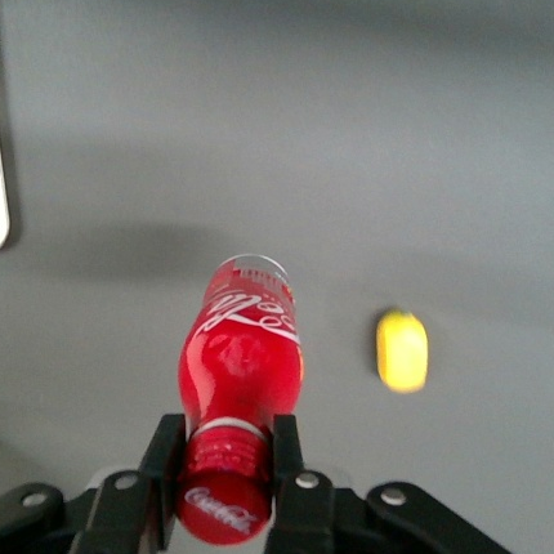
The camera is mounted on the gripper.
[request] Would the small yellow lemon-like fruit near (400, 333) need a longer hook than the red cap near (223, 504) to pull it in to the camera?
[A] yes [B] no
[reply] A
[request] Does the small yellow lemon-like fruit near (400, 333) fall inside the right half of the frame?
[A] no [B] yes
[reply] B
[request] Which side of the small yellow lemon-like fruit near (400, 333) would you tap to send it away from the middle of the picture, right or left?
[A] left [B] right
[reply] A
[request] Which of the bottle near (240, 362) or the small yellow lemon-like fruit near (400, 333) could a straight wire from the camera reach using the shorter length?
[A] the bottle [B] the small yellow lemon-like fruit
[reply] A
